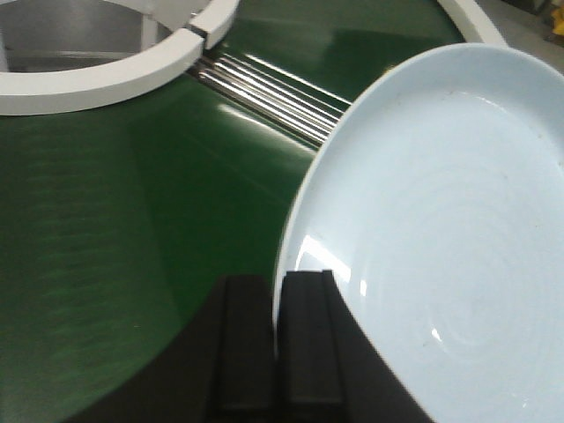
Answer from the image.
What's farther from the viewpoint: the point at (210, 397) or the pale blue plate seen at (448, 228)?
The pale blue plate seen at (448, 228).

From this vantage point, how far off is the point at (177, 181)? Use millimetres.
521 millimetres.

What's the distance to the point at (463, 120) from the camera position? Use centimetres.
17.5 centimetres.

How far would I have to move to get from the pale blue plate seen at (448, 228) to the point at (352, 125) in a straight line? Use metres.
0.058 metres.

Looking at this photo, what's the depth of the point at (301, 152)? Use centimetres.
60.8 centimetres.

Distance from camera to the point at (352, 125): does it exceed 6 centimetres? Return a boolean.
True

